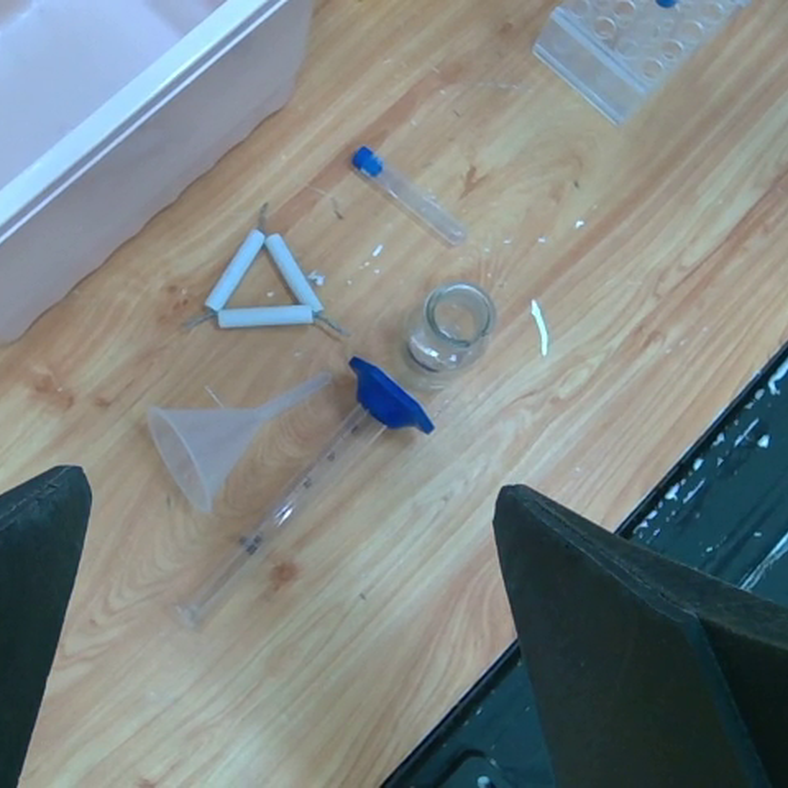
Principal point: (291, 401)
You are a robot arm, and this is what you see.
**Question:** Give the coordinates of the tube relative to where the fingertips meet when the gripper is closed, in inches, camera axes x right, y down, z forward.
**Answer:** [-0.2, 2.0, 9.8]

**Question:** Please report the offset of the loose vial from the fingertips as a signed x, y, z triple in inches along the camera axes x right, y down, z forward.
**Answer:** [2.9, -5.7, 11.1]

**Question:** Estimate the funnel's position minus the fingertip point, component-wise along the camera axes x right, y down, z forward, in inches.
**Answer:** [-1.9, 0.3, 8.1]

